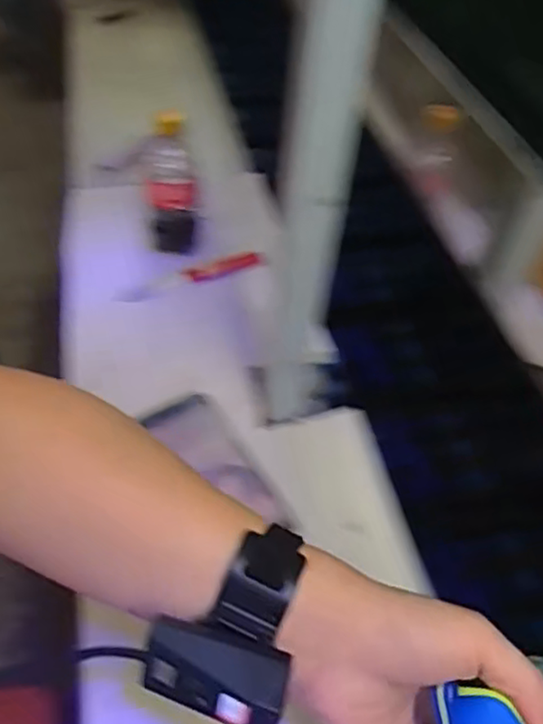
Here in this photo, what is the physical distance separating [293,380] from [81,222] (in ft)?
1.047

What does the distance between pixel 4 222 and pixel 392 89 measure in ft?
5.073

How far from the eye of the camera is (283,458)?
21.84 inches

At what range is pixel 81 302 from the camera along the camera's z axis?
0.652m

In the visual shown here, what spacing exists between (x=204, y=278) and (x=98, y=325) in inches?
5.14

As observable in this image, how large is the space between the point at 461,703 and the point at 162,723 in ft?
0.658

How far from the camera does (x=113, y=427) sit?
369 mm

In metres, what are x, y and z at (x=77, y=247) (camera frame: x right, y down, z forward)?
(-0.213, -0.127, 0.703)

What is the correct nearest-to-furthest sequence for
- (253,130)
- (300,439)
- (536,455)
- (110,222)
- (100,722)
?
(100,722) → (300,439) → (536,455) → (110,222) → (253,130)

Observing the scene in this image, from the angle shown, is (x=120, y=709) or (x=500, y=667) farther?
(x=120, y=709)

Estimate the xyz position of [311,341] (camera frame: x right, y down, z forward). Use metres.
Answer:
(0.039, -0.022, 0.644)

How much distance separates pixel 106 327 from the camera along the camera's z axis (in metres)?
0.647

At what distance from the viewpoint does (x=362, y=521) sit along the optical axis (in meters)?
0.539

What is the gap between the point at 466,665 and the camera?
1.094 ft

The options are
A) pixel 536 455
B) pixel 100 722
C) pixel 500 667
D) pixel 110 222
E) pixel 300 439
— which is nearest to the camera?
pixel 500 667

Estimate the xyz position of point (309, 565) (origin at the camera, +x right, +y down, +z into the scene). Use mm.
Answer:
(20, 107, 353)

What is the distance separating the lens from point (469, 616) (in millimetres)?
338

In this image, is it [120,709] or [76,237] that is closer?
[120,709]

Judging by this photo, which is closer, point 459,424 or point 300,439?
point 300,439

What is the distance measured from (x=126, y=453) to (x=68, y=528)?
0.048 m

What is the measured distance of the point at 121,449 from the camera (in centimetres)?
36.1

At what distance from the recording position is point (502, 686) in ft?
1.077

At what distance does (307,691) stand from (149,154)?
535 mm
